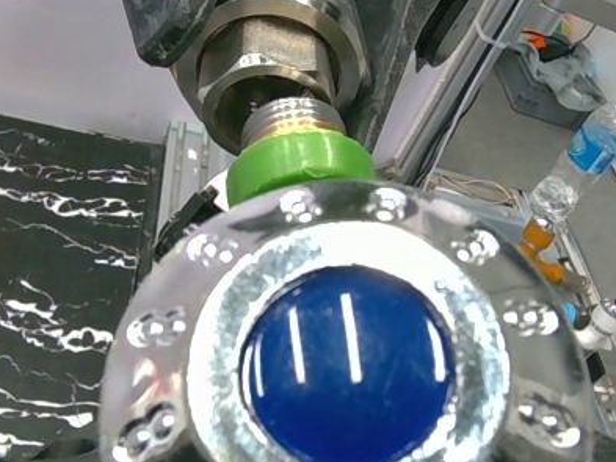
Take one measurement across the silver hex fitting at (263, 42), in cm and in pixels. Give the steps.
True size ≈ 3.7 cm
Edge pixels: (176, 78), (353, 5)
Apparent size = √((353 - 176)² + (78 - 5)²) = 191 px
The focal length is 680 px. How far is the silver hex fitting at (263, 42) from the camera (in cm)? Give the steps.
Depth = focal length × true size / apparent size = 680 × 3.7 / 191 = 13.2 cm
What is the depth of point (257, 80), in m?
0.13
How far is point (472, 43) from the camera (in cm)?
74.2
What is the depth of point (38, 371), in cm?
53.8
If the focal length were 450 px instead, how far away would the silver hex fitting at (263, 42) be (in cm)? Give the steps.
Depth = focal length × true size / apparent size = 450 × 3.7 / 191 = 8.7 cm
